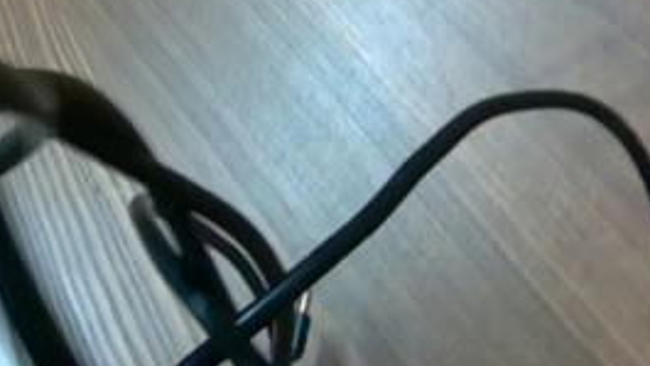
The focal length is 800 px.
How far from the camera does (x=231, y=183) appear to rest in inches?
16.09

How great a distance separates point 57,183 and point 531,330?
0.843 ft

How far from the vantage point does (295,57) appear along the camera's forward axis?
16.77 inches

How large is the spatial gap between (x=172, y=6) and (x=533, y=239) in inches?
9.39

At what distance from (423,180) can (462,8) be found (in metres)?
0.094

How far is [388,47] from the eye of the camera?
1.361 feet

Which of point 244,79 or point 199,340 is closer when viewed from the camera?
point 199,340

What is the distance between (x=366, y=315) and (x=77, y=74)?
223 mm

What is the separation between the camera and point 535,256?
0.363 meters

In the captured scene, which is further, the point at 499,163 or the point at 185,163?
the point at 185,163

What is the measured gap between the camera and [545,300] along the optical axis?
1.167 feet

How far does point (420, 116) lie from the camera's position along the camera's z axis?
398 millimetres

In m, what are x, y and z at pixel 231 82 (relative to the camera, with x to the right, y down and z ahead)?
(-0.052, -0.055, 0.430)

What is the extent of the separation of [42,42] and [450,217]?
0.270 m

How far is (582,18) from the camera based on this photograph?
396mm

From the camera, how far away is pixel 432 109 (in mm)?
398

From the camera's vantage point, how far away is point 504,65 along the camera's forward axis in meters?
0.397

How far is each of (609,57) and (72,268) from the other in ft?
0.935

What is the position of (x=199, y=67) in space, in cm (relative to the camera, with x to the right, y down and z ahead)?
(-7.1, -6.4, 43.8)

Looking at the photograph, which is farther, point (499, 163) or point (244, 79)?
point (244, 79)

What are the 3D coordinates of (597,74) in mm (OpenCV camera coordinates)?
(122, -50, 384)
